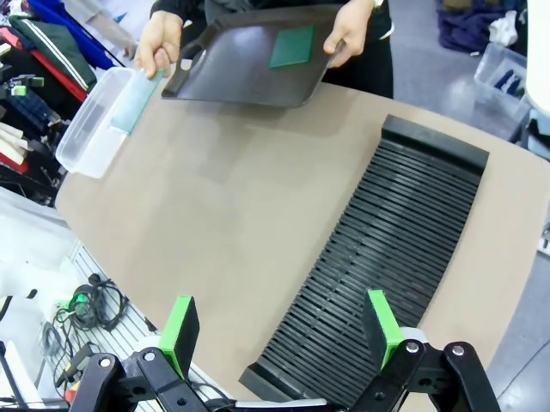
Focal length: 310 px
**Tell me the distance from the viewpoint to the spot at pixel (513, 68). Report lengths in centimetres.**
126.1 cm

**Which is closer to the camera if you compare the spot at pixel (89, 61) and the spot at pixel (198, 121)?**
The spot at pixel (198, 121)

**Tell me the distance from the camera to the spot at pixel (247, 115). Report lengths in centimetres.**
64.4 cm

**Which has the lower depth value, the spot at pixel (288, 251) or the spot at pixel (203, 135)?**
The spot at pixel (288, 251)

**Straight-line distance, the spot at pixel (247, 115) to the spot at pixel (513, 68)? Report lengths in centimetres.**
166.2 cm

